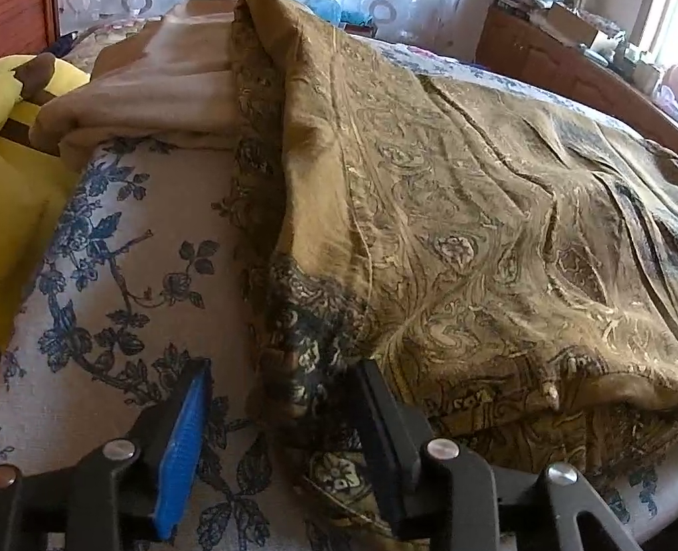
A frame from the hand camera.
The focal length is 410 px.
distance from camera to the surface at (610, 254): 20 centimetres
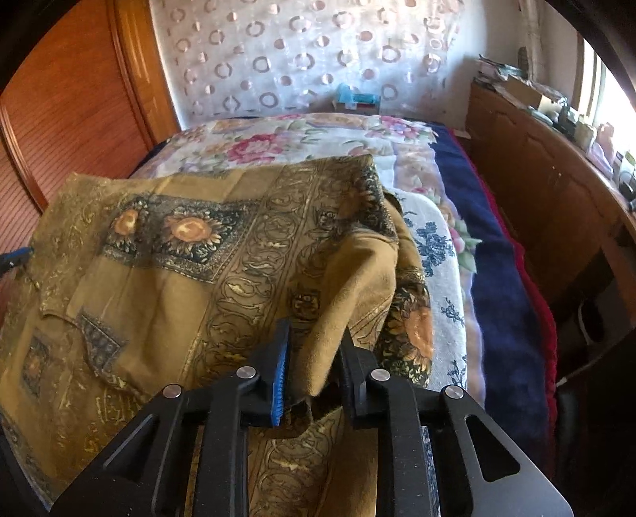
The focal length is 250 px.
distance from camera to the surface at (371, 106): 137 centimetres
